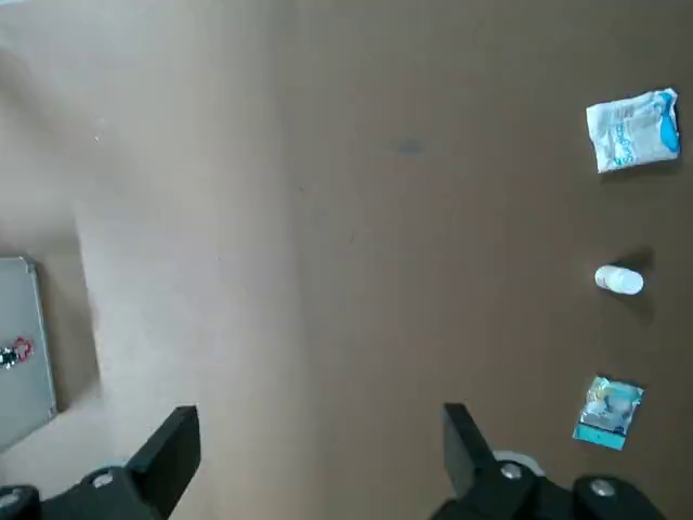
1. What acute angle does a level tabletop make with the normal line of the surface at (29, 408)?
2 degrees
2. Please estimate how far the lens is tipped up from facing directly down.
7 degrees
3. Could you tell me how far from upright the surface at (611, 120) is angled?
82 degrees
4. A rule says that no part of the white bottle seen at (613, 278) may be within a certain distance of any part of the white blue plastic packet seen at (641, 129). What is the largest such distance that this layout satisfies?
0.126 m
